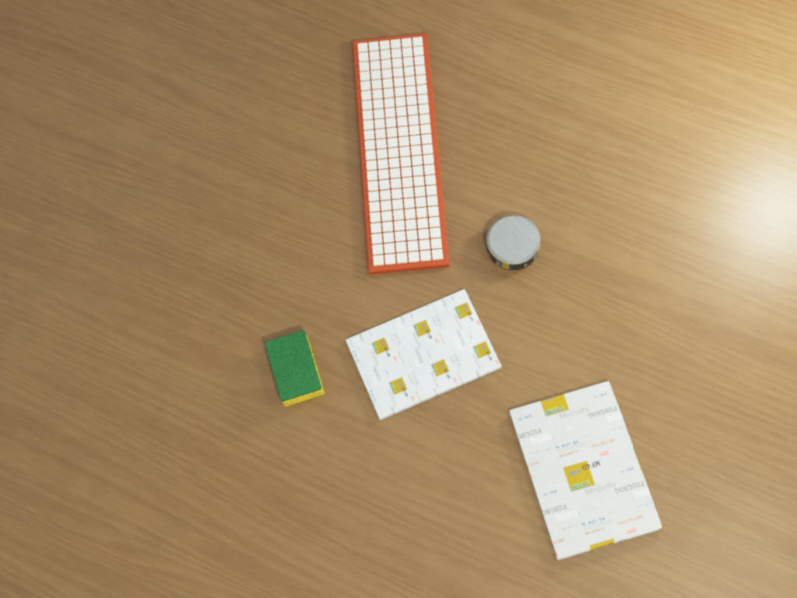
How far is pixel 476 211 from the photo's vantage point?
1.924 meters

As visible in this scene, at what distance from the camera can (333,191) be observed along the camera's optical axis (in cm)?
195.7

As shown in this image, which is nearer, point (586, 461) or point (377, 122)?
point (586, 461)

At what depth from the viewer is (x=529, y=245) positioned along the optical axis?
1858mm

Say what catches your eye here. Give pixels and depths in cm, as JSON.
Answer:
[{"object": "sponge", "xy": [294, 368], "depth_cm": 182.0}]

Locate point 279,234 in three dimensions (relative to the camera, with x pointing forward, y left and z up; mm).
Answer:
(1937, 197, 106)

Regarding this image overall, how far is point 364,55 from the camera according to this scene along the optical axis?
2.024 m

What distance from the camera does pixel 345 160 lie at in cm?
197.5

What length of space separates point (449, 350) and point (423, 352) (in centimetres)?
4.1

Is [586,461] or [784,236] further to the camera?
[784,236]

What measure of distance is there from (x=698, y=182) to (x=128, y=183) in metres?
0.949

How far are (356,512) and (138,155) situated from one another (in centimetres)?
72.4

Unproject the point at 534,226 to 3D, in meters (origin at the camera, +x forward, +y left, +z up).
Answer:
(1.868, -0.216, 0.114)

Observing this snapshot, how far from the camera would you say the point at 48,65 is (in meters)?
2.088

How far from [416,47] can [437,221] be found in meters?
0.329

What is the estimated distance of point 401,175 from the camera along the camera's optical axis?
1942 mm

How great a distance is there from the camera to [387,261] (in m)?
1.887

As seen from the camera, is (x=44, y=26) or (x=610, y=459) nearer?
(x=610, y=459)
